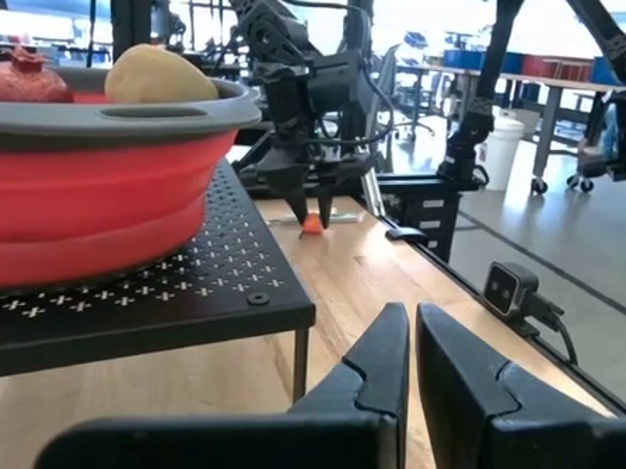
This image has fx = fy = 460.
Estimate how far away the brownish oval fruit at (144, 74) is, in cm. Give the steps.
Actual span ≈ 5.3 cm
Edges: (108, 74), (202, 74)
Apparent span = 202 - 108 = 94 px
Depth = focal length × actual span / apparent span = 460 × 5.3 / 94 = 25.9 cm
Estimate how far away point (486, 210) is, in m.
3.78
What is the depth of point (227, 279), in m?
0.22
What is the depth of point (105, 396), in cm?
33.0
